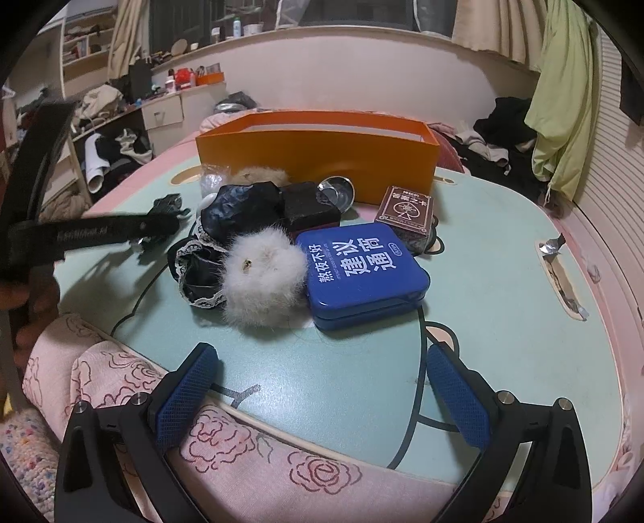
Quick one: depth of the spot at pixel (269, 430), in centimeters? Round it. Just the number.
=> 9
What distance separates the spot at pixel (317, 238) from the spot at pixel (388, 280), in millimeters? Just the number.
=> 53
